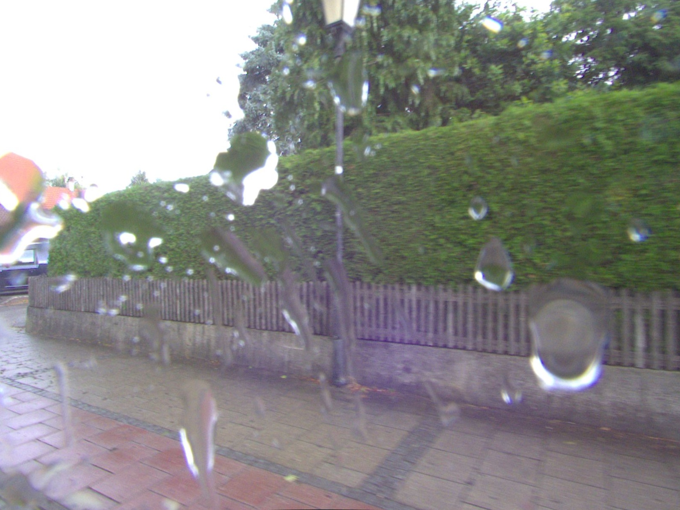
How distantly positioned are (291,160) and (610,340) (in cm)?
364

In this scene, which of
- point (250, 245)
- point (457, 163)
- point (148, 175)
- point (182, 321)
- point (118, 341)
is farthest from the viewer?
point (148, 175)

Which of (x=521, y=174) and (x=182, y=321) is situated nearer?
(x=521, y=174)

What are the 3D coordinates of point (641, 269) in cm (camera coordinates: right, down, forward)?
(225, 10, 322)

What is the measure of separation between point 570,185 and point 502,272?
0.83m

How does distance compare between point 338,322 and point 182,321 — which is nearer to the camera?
point 338,322

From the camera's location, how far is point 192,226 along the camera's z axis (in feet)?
18.8

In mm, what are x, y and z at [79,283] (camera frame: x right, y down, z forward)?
(-4690, 493, 7289)

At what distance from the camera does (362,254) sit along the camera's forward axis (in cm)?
437

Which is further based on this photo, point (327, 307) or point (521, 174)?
point (327, 307)

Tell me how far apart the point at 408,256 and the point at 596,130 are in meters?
1.79

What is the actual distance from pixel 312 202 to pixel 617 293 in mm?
2942

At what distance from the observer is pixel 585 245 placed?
11.1 ft

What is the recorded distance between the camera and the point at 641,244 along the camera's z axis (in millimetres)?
3196

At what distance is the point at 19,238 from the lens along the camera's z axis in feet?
61.7

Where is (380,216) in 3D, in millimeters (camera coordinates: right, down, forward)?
(399, -378, 4242)

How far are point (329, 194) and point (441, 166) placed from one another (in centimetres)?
125

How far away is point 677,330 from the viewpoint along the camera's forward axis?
311 centimetres

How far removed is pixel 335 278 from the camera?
4581 millimetres

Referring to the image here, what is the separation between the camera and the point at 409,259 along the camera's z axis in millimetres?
4114

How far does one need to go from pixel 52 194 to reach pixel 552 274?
4073 centimetres

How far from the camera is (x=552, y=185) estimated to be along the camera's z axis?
137 inches

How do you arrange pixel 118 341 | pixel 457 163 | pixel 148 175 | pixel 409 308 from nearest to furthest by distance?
pixel 457 163 < pixel 409 308 < pixel 118 341 < pixel 148 175
